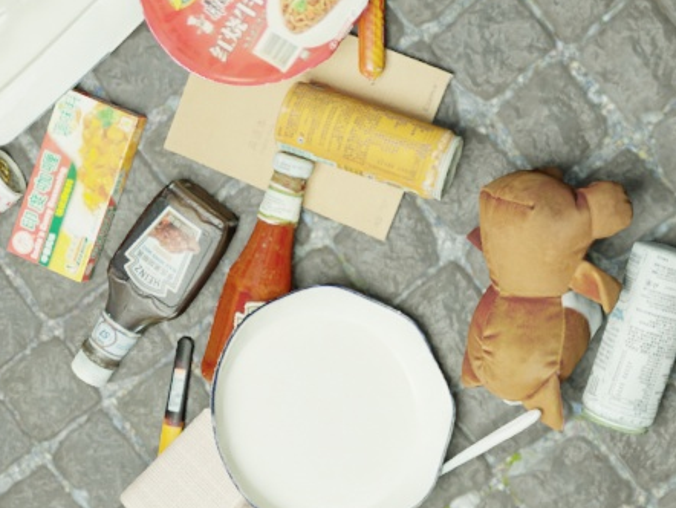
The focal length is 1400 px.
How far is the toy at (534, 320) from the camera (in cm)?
110.5
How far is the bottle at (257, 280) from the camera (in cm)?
118.2
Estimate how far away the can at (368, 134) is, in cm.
113.4
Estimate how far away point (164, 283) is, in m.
1.198
